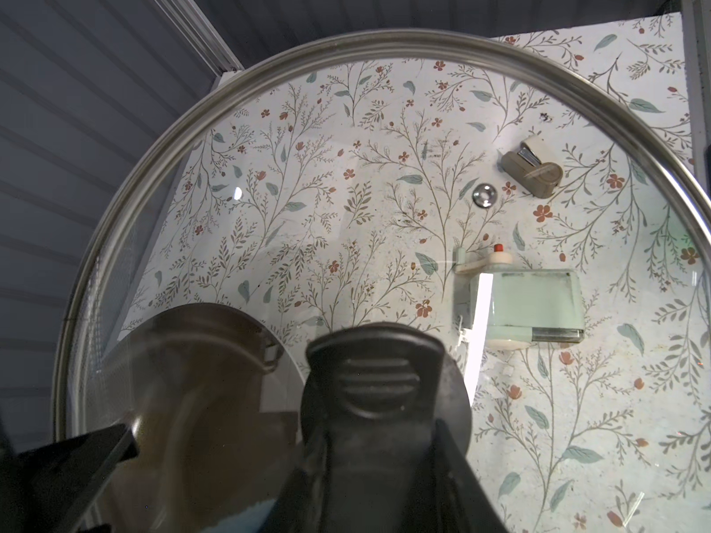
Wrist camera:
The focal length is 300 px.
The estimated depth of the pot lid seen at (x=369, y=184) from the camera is 15.9 in.
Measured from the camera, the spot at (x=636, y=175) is 11.3 in away.
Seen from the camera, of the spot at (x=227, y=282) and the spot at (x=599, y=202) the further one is the spot at (x=227, y=282).
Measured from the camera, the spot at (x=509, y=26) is 16.5 in away.
